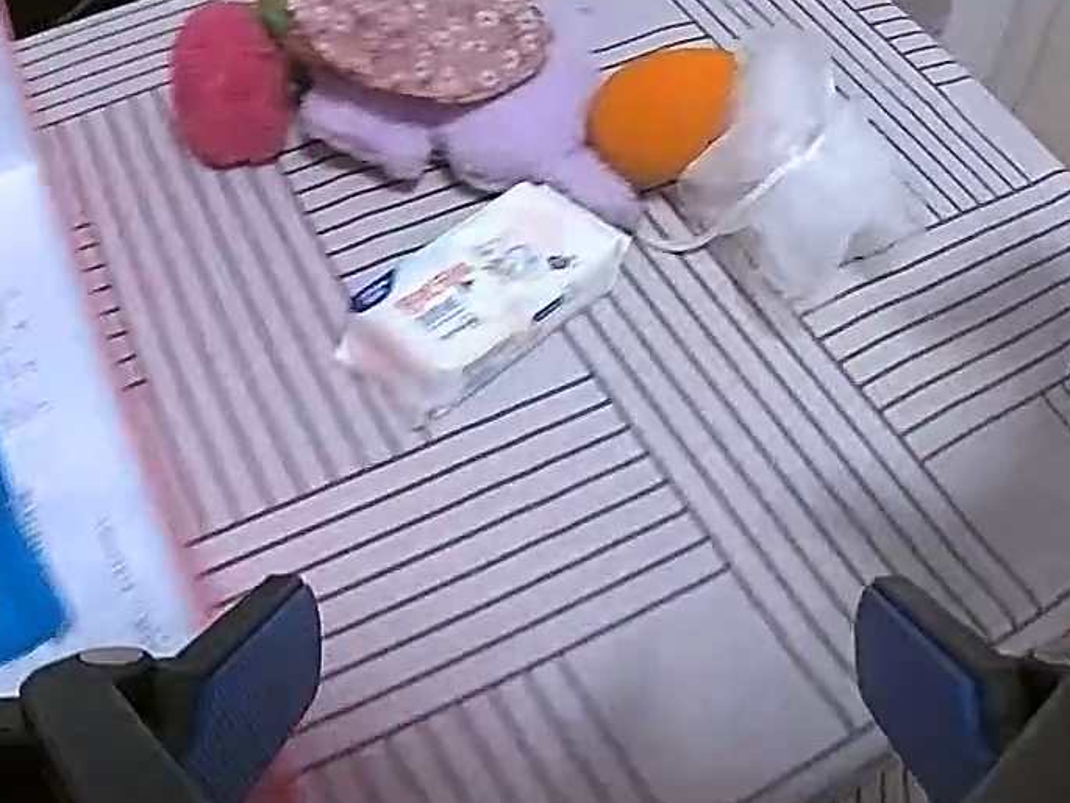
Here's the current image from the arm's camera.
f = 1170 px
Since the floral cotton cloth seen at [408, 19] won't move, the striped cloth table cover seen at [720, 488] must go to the left in the image to meet it.
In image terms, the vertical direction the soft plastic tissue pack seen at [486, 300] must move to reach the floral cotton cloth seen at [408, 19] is up.
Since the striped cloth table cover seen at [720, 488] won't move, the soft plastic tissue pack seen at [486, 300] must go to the right in the image to meet it.
